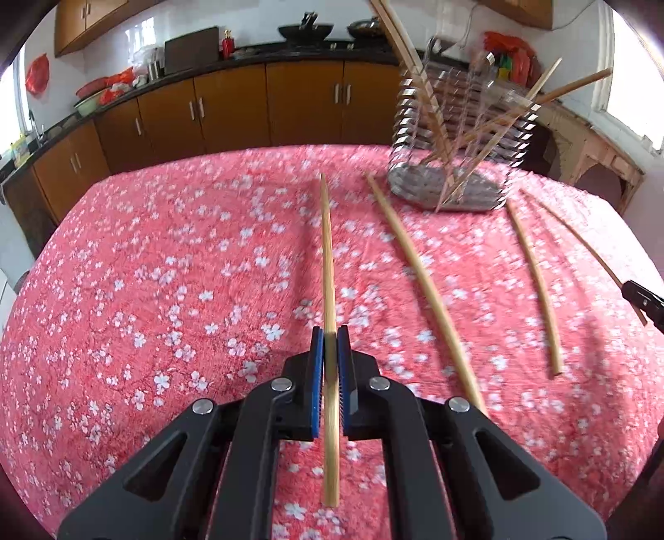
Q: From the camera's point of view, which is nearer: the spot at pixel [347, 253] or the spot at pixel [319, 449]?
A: The spot at pixel [319, 449]
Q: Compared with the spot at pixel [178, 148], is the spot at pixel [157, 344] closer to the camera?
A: Yes
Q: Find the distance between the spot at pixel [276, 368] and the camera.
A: 13 cm
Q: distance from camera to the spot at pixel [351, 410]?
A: 7 cm
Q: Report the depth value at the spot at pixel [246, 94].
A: 100 cm
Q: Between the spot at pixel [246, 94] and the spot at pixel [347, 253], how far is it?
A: 126 cm
